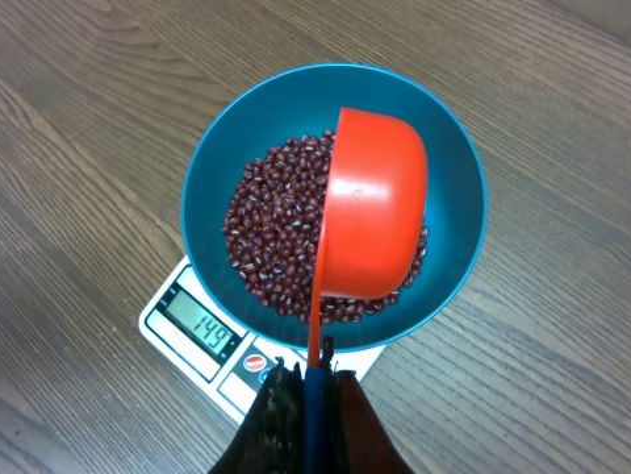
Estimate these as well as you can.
Pixel 23,190 sits 370 mm from the camera.
Seen from the camera, pixel 509,36 lies at a depth of 371 mm.
Between pixel 280,253 and pixel 140,223, the one more in the foreground is pixel 280,253.
Judging by eye, pixel 404,25 is 383 mm from the camera.
The range from the camera to pixel 525,416 is 286 mm.
The range from the camera to pixel 196,290 is 310 mm.
